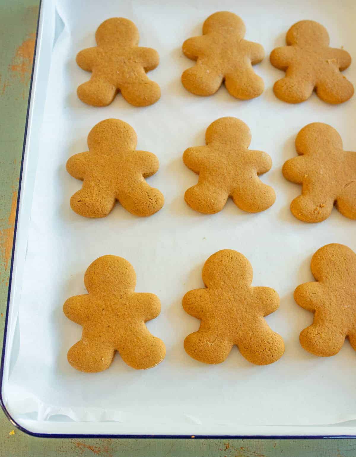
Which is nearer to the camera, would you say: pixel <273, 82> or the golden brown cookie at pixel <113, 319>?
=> the golden brown cookie at pixel <113, 319>
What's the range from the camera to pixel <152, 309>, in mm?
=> approximately 452 millimetres
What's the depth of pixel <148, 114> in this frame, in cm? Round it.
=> approximately 52 centimetres
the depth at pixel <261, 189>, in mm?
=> approximately 483 millimetres
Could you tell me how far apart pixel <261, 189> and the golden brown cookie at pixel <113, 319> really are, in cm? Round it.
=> approximately 15 centimetres
